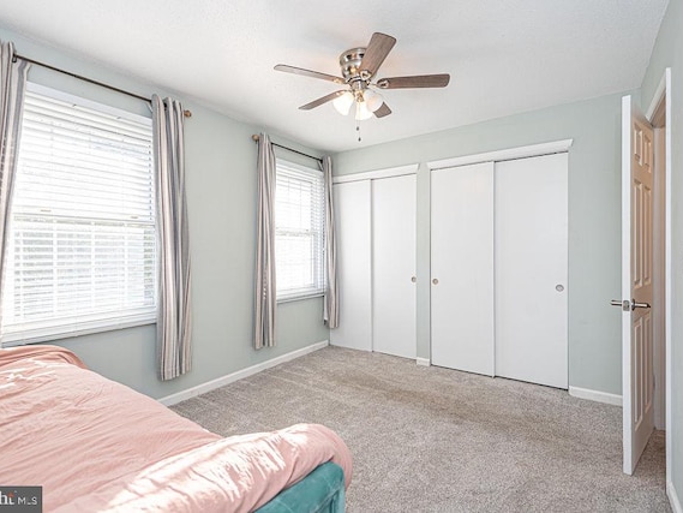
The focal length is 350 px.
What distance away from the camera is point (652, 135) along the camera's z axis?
2318mm

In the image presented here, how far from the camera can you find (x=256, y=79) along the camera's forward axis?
2607 millimetres

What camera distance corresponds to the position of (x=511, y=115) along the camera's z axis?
3.31 m

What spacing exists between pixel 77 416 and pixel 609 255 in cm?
361

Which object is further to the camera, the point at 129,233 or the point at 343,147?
the point at 343,147

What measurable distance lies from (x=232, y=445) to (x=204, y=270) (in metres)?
2.29

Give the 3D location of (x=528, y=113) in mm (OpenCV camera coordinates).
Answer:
(1735, -1322, 3226)

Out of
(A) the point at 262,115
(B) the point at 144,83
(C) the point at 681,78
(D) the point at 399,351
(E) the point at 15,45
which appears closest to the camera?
(C) the point at 681,78

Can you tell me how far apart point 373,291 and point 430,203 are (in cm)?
126

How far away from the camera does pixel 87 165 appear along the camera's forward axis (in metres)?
2.37

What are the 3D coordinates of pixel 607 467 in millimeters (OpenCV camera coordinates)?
(1520, 1204, 1983)

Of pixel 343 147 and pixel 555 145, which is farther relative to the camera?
pixel 343 147

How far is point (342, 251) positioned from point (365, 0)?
119 inches

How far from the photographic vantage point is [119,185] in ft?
8.32

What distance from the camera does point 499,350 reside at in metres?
3.43

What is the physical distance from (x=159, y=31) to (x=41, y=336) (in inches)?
77.4

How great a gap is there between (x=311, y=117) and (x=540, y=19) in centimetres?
197

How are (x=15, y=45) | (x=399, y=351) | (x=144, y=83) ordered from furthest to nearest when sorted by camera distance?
(x=399, y=351)
(x=144, y=83)
(x=15, y=45)

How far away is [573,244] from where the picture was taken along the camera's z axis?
120 inches

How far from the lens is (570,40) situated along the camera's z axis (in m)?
2.11

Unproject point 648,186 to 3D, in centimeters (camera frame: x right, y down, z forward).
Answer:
(200, -45, 227)

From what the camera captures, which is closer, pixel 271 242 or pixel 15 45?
pixel 15 45

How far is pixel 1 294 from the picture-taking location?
6.38ft
